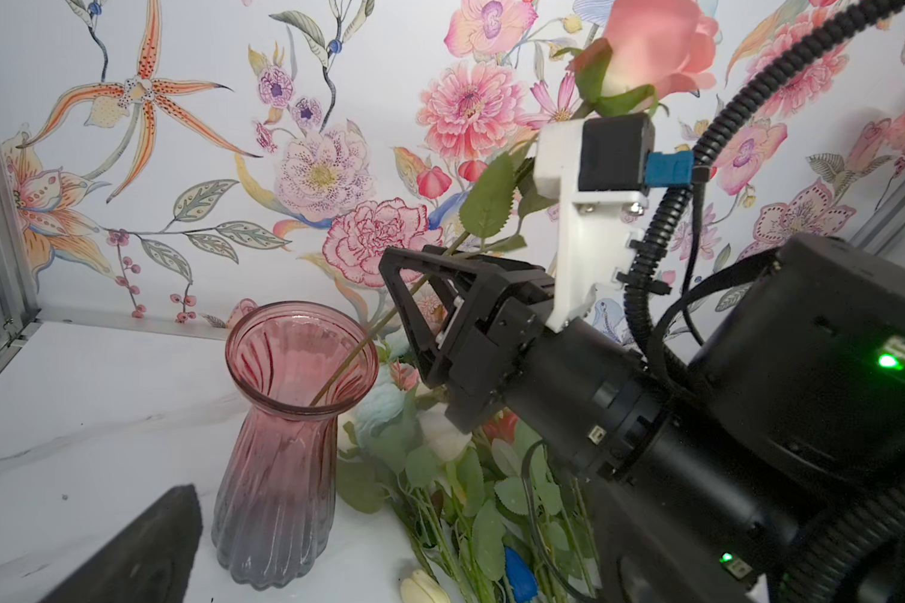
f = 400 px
Give the along-axis distance from the fingertip plane to the pink vase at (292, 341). Report lengths in centimeters. Return JSON. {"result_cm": 18.3}
Determine the axial distance between the fingertips and the white tulip at (424, 599). Report lengths in centimeters. Return JSON. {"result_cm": 12.3}
What tool-frame translation puts the tip on the blue tulip at (520, 576) in centimeters? Return JSON. Positive means right and up and forward. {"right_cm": 11.1, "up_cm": -30.0, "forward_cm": 15.0}
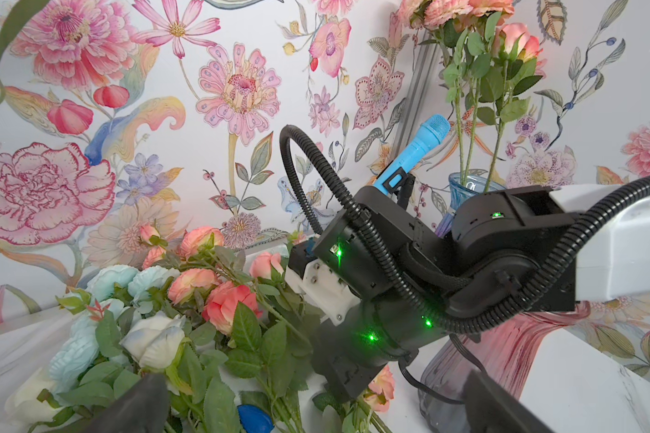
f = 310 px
Give the along-axis distance from the fingertip plane to the pink-grey vase at (507, 349). Report lengths in centimeters. Return JSON. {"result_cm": 15.1}
Determine the axial distance between the fingertips and the white flower at (152, 341). Report lengths in centimeters. Return JSON. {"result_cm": 16.9}
